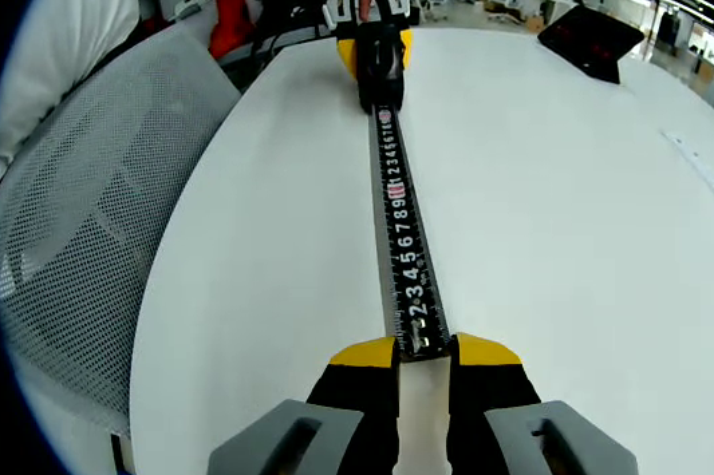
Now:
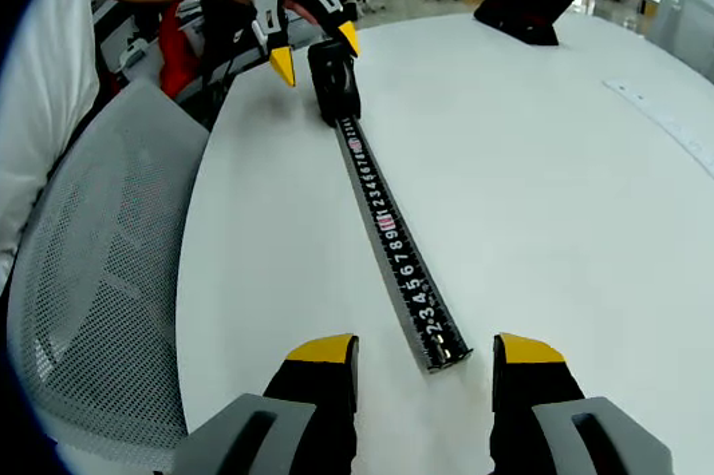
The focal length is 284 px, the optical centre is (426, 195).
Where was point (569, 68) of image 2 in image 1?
[625, 110]
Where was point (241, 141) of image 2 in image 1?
[271, 109]
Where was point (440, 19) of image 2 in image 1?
[503, 35]
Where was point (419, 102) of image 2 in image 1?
[467, 109]
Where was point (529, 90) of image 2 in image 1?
[585, 122]
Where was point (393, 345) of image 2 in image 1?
hidden
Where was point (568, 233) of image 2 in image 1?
[604, 287]
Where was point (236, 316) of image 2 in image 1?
[210, 291]
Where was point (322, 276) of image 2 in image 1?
[313, 274]
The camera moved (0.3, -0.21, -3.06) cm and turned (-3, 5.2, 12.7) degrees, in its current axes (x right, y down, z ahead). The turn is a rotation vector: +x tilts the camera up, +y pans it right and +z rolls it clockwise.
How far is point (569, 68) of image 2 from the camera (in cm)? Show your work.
Same point in image 1: (625, 110)
Lens distortion: too large to triangulate
Estimated depth ~ 37.1 cm
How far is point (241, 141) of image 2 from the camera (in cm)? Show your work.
Same point in image 1: (271, 109)
Lens distortion: too large to triangulate
Estimated depth ~ 30.1 cm
